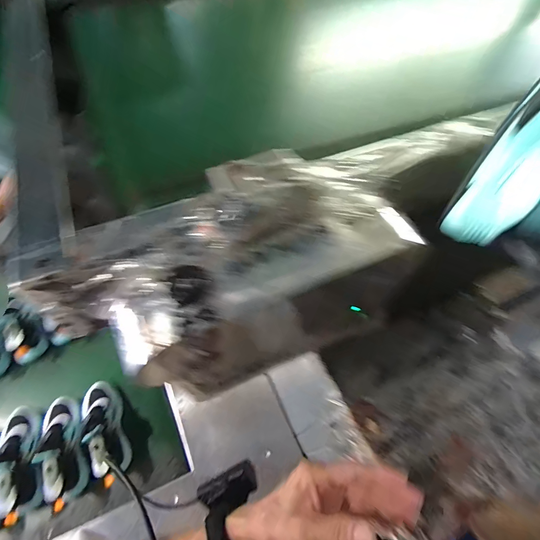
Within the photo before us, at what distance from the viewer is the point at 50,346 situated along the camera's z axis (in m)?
0.83

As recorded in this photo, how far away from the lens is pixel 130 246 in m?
0.25

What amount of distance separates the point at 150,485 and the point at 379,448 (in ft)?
1.89

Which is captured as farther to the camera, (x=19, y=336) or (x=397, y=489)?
(x=19, y=336)

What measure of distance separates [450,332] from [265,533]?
35.6cm

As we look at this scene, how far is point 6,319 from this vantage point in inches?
30.30

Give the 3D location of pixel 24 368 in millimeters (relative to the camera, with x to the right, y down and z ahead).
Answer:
(-634, 255, 812)

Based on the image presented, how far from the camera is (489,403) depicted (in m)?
0.43

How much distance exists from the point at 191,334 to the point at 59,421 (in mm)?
721

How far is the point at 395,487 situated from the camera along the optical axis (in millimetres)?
315

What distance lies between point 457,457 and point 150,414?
0.65 m

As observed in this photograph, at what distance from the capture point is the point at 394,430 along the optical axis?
400mm

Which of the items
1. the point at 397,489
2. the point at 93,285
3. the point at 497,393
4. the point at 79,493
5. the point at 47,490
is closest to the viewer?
the point at 93,285

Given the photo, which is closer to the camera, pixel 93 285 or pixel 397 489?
pixel 93 285

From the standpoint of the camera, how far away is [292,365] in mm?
795

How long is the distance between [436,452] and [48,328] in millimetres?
864

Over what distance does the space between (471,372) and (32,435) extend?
0.86 m

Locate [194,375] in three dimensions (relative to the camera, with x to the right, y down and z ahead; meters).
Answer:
(-0.070, 0.098, 0.294)

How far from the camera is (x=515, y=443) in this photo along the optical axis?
0.41m

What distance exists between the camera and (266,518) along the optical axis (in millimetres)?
305

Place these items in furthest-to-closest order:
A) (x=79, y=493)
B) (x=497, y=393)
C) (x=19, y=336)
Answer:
(x=19, y=336) → (x=79, y=493) → (x=497, y=393)

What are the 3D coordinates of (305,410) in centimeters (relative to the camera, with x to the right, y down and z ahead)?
(8.4, 33.7, 76.5)

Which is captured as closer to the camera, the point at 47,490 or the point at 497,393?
the point at 497,393
